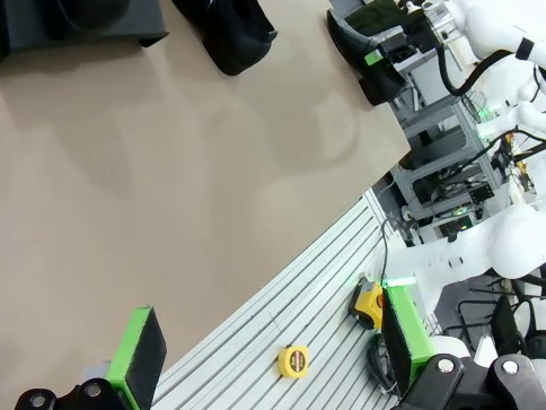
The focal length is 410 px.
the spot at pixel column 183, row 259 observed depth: 478mm.
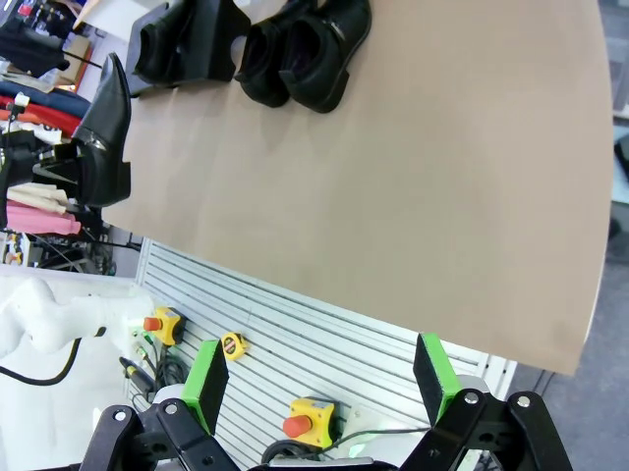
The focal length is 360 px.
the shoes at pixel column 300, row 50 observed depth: 483mm.
